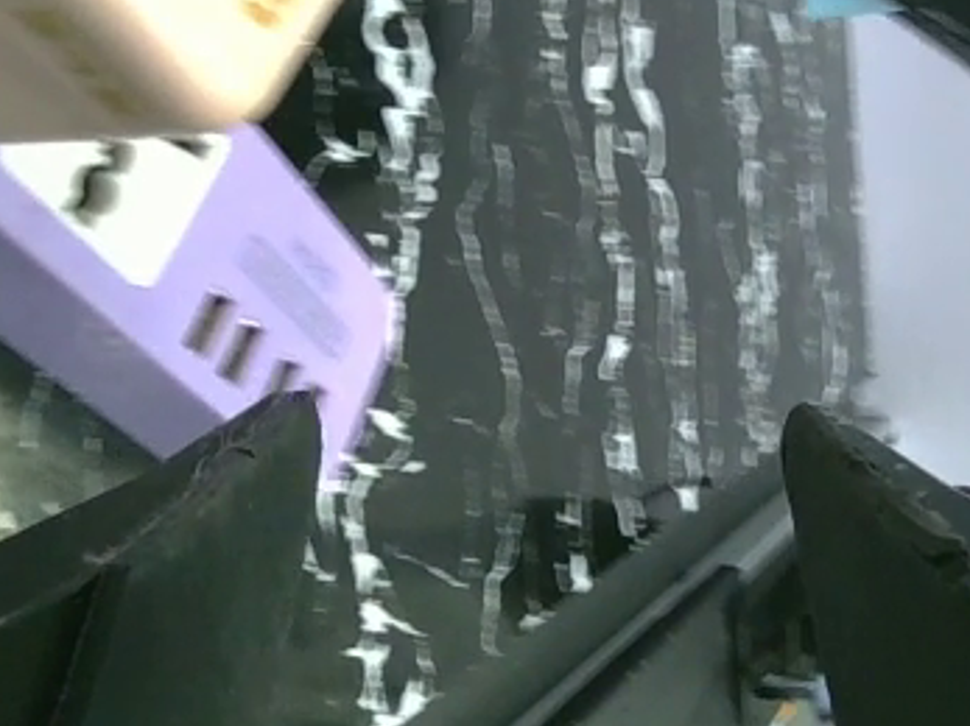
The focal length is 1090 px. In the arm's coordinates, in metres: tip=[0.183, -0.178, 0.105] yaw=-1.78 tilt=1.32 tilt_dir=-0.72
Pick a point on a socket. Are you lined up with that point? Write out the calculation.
Socket: at (174, 275)
Spot straight below the gripper: (51, 416)
Gap right in the picture ≈ -0.003 m
Gap up in the picture ≈ 0.024 m
Picture right, in the arm's axes = (cos(yaw), sin(yaw)) = (cos(-1.78), sin(-1.78)) = (-0.208, -0.978)
Picture up, in the arm's axes = (-sin(yaw), cos(yaw)) = (0.978, -0.208)
Move = gap right · picture right + gap up · picture up = -0.003 · (-0.208, -0.978) + 0.024 · (0.978, -0.208) = (0.024, -0.002) m
Goal = tip + move = (0.183, -0.178) + (0.024, -0.002) = (0.207, -0.180) m
Distance to move = √(0.024² + (-0.002)²) = 0.024 m
Lined up (within 0.02 m)? 0.024 ≥ 0.02, so no
